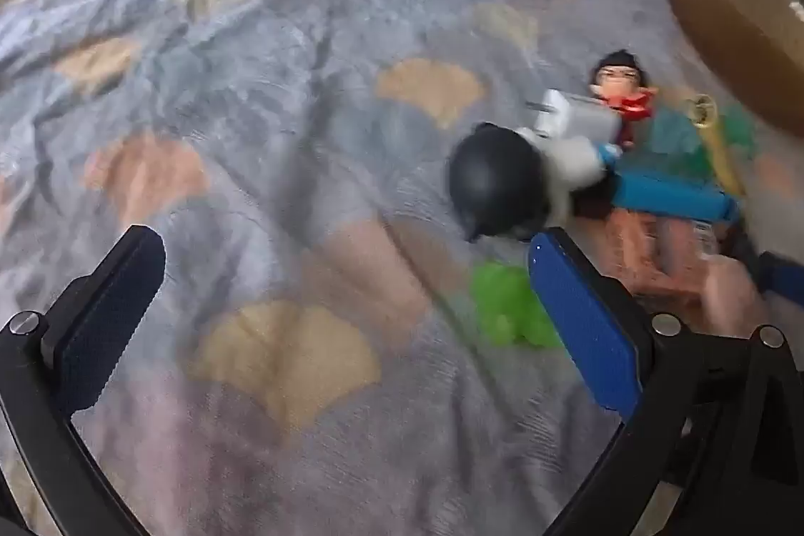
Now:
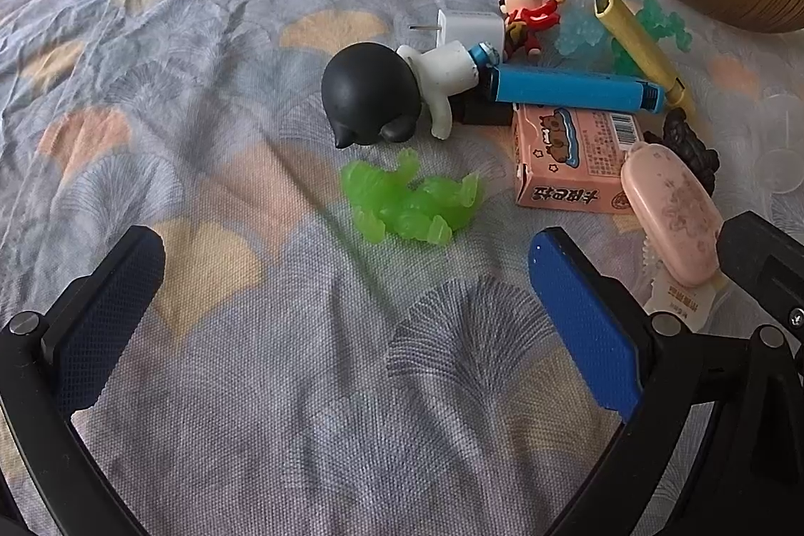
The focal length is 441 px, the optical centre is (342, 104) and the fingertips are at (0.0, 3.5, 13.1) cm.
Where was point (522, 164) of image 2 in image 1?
[631, 270]
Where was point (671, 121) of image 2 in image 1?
[736, 231]
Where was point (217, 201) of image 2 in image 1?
[325, 284]
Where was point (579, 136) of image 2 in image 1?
[675, 246]
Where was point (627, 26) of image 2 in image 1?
[715, 135]
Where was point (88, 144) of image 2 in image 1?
[153, 186]
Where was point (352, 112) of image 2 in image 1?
[488, 205]
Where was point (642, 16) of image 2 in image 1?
[721, 122]
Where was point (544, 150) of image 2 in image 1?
[649, 258]
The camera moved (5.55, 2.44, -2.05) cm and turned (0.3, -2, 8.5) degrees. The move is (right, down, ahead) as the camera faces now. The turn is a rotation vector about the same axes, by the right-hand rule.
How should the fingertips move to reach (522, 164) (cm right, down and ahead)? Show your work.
Same point in image 1: (631, 270)
Lens distortion: too large to triangulate
Depth: about 14.6 cm
Right of the camera: about 6.4 cm
Down from the camera: about 2.1 cm
Offset = (right, down, depth) - fingertips = (6.4, 2.1, 14.6) - (0.0, 3.5, 13.1) = (6.4, -1.4, 1.5) cm
Between the fingers? no
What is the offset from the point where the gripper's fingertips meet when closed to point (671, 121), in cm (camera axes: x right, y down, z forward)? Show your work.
Same point in image 1: (736, 231)
Lens distortion: too large to triangulate
Depth: about 14.9 cm
Right of the camera: about 14.0 cm
Down from the camera: about 0.7 cm
Offset = (right, down, depth) - fingertips = (14.0, 0.7, 14.9) - (0.0, 3.5, 13.1) = (14.0, -2.8, 1.8) cm
Between the fingers? no
